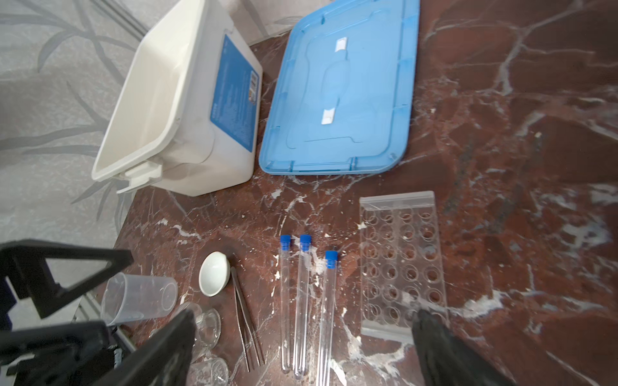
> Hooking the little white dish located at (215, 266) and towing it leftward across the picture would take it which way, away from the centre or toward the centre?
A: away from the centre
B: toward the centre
A
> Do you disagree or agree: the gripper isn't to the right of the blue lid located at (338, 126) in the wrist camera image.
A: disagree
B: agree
B
